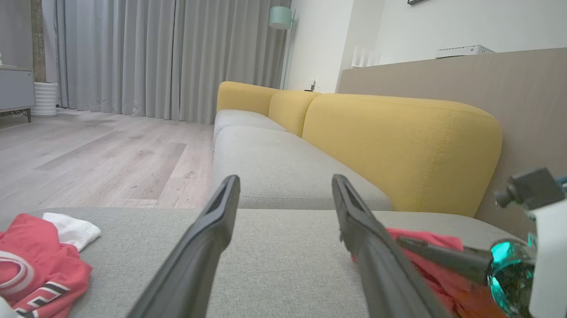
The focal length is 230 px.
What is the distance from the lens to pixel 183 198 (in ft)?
4.049

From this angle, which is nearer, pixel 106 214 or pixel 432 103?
pixel 106 214

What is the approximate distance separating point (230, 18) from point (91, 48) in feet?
6.200

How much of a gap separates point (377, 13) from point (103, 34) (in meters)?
3.349

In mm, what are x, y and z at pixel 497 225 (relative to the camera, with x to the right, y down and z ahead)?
(734, 229, 756)

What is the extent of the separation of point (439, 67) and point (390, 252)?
1275 mm

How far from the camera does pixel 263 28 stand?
3522mm

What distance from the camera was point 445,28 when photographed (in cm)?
132.1

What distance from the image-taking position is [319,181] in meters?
0.740

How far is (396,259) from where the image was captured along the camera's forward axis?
0.063 m

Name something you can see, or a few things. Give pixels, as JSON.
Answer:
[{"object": "garment", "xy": [442, 240]}]

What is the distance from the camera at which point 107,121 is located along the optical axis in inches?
106.66

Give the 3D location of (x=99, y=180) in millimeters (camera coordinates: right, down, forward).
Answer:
(-1038, 121, 1281)

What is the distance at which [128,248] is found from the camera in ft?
0.981

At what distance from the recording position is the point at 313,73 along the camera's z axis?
2.489m

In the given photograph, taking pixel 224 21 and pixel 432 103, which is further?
pixel 224 21

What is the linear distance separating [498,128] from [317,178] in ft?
2.005

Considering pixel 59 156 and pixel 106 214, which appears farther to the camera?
pixel 59 156
